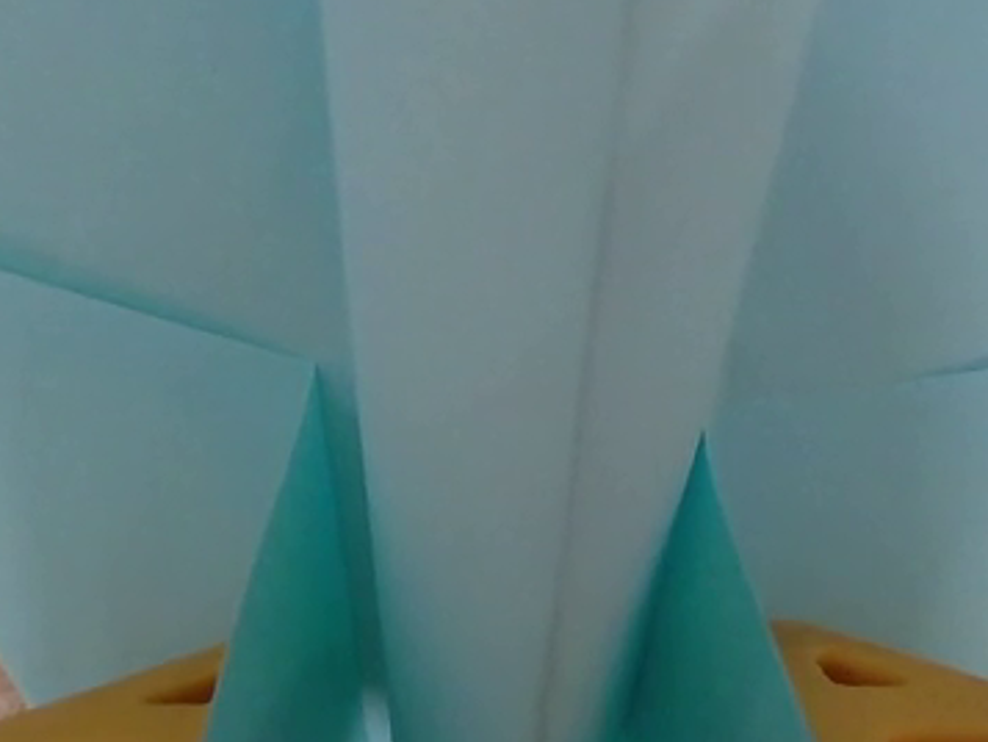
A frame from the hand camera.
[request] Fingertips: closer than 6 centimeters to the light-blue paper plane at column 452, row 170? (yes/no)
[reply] yes
